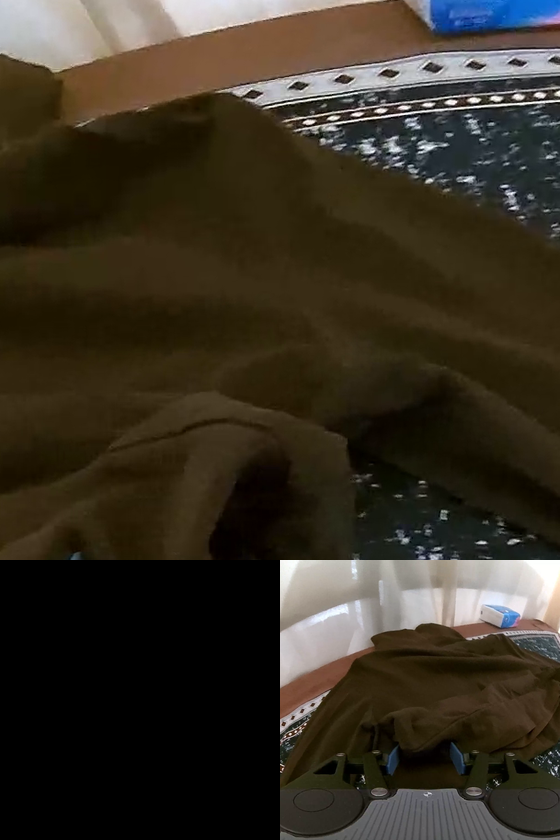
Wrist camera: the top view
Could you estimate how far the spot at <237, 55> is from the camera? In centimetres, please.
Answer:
36.3 centimetres
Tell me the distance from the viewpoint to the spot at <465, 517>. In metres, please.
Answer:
0.181 metres
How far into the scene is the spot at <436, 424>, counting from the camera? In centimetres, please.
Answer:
19.1 centimetres
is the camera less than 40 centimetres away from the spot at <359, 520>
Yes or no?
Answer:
Yes
